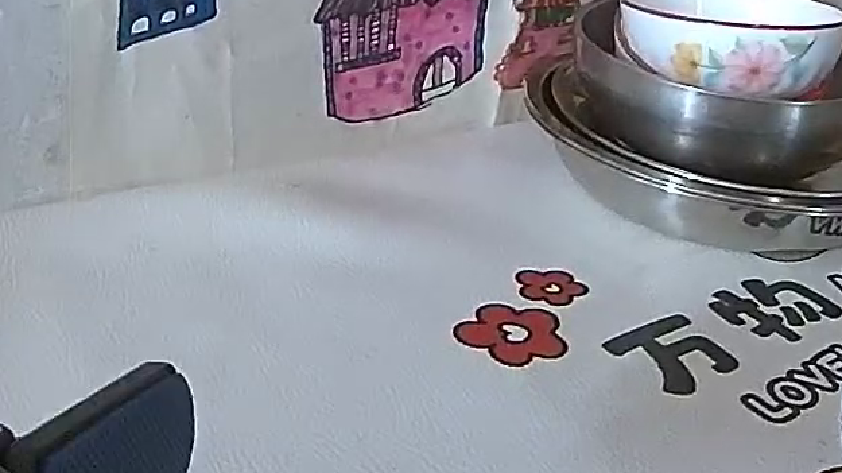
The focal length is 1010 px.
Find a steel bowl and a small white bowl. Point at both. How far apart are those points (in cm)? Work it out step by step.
Steel bowl: at (690, 128), depth ≈ 33.9 cm
Small white bowl: at (711, 37), depth ≈ 34.4 cm
Offset across the image ≈ 3.3 cm
Depth offset = 34.4 - 33.9 = 0.5 cm
Distance = √(offset across the image² + depth offset²) = √(3.3² + 0.5²) = 3.3 cm
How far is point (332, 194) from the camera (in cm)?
35.4
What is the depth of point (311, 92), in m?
0.37
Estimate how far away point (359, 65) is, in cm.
38.3
